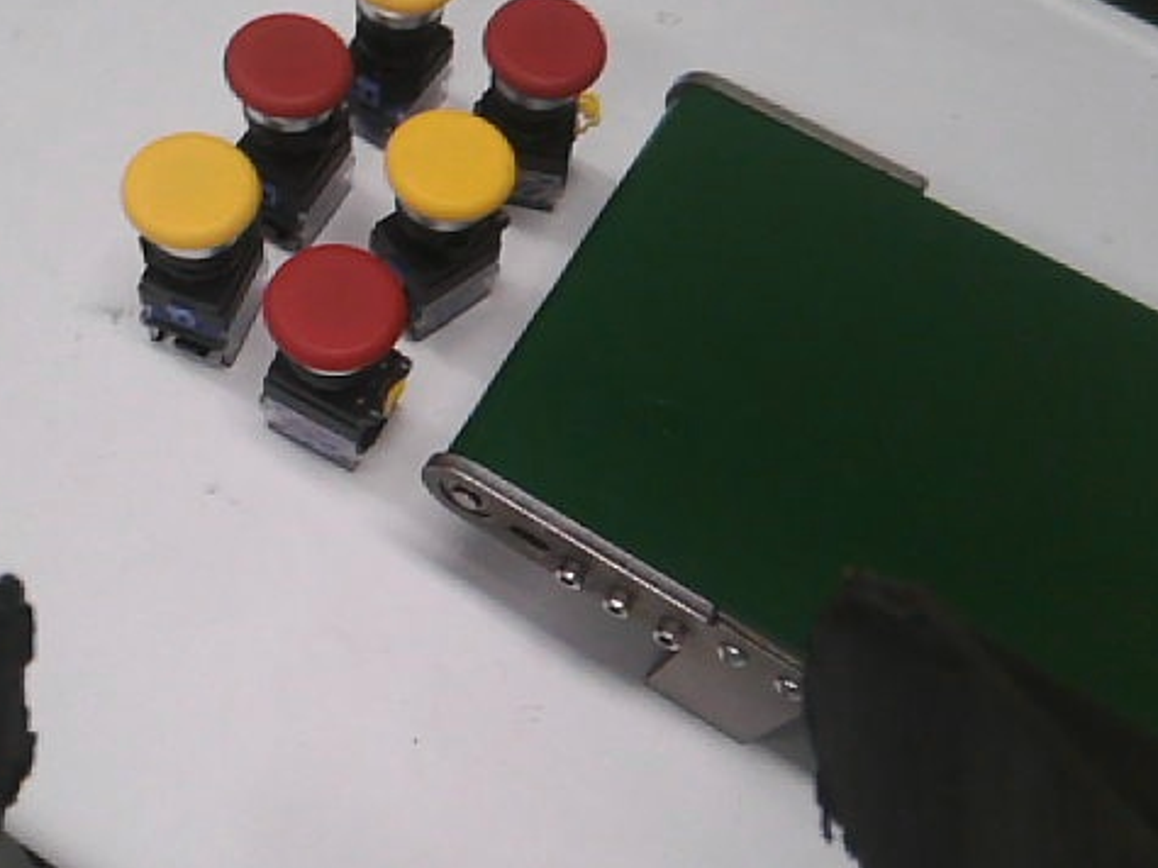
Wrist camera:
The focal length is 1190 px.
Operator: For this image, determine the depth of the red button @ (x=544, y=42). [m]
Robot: 0.364 meters
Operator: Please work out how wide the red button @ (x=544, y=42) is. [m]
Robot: 0.038 meters
